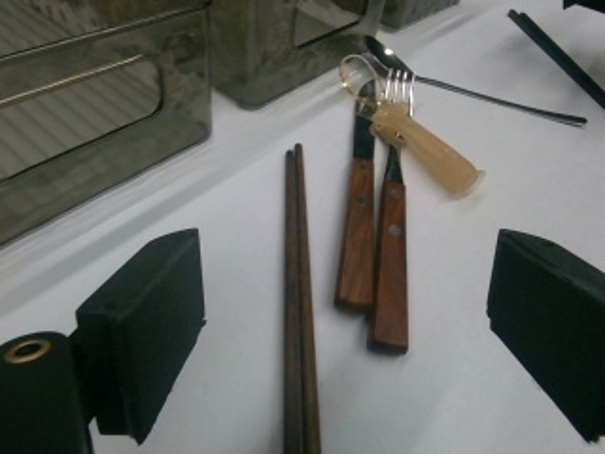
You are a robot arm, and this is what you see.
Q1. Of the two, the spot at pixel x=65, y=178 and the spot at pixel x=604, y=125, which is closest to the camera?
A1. The spot at pixel x=65, y=178 is nearer the lens.

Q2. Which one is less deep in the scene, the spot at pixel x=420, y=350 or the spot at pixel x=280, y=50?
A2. The closer one is the spot at pixel x=420, y=350.

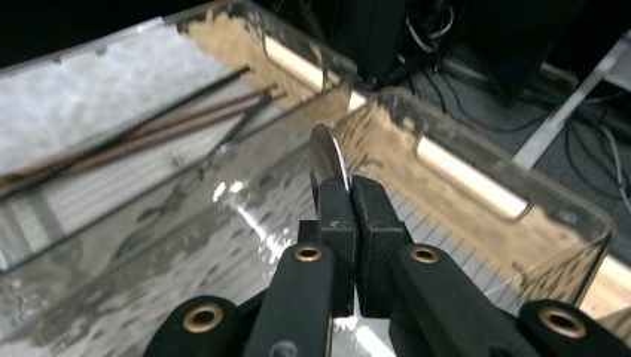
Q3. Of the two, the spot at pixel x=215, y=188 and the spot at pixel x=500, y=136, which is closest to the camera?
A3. The spot at pixel x=215, y=188 is nearer the lens.

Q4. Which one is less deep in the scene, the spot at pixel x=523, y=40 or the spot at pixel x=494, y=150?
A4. The closer one is the spot at pixel x=494, y=150.

